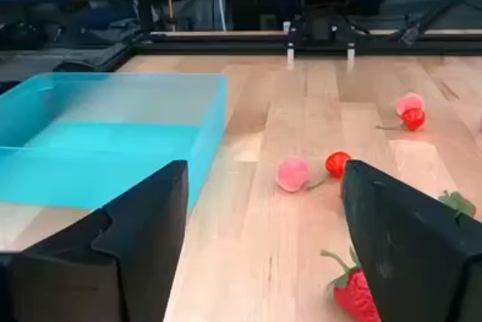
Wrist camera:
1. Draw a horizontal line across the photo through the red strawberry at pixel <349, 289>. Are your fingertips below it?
Nope
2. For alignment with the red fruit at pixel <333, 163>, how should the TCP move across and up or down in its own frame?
Right by 8.6 cm; down by 12.2 cm
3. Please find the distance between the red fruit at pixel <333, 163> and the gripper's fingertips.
28.7 cm
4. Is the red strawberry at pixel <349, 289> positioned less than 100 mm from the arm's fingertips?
Nope
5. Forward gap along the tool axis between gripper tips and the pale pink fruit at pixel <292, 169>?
22.9 cm
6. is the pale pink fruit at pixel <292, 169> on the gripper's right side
Yep
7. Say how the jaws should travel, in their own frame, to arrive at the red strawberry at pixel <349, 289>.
Right by 6.2 cm; down by 13.1 cm; forward by 9.5 cm
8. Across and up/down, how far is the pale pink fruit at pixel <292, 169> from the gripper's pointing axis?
Right by 4.5 cm; down by 12.0 cm
